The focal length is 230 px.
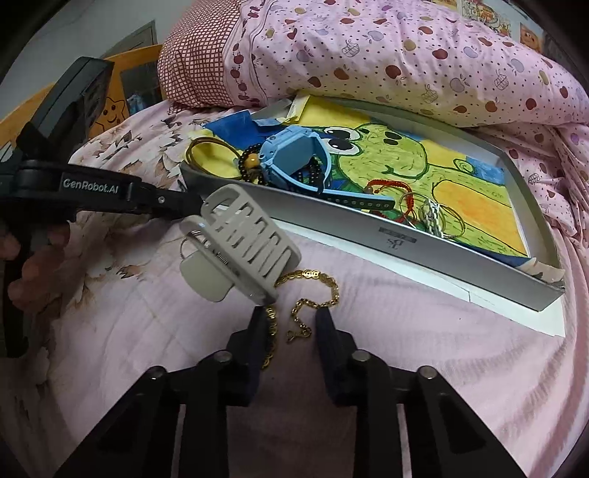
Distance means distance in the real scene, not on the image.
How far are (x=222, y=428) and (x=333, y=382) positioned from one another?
0.042m

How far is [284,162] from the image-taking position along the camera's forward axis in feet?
0.560

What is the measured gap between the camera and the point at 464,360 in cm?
9.0

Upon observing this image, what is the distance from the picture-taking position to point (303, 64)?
0.214 meters

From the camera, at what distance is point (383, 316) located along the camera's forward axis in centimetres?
11.5

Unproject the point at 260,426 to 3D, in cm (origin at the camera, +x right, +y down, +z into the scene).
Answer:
(-1.4, 7.8, 8.1)

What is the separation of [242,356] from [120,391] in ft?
0.276

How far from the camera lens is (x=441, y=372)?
0.292ft

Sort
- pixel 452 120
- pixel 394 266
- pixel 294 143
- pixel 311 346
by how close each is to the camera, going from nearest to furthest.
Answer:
pixel 311 346 < pixel 394 266 < pixel 294 143 < pixel 452 120

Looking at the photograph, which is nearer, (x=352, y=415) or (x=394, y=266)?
(x=352, y=415)

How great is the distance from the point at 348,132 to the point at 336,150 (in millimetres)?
61

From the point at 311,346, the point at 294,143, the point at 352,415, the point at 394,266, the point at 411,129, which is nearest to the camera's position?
the point at 352,415

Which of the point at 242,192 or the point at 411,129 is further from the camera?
the point at 411,129

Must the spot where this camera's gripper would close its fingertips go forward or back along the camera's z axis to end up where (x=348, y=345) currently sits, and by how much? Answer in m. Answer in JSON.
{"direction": "back", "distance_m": 0.043}

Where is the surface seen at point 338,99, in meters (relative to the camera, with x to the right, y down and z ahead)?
(0.070, -0.229, 0.269)

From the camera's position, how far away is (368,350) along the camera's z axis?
103mm

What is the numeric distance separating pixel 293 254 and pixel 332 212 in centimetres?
3.5

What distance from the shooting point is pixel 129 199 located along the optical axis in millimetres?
109

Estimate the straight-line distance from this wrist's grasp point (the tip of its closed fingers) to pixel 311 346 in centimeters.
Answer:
2.5

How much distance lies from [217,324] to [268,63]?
320mm

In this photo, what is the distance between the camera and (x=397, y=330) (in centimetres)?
10.9

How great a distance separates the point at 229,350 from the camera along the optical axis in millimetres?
82

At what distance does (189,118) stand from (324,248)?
0.398m

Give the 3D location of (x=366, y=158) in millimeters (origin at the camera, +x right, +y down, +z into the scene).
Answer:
(81, -105, 216)

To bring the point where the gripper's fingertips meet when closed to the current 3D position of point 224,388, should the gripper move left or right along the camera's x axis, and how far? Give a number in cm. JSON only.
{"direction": "left", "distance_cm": 2.3}

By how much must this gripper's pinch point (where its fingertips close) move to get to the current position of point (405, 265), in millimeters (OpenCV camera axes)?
(74, -31, 6)

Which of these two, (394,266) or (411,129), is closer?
(394,266)
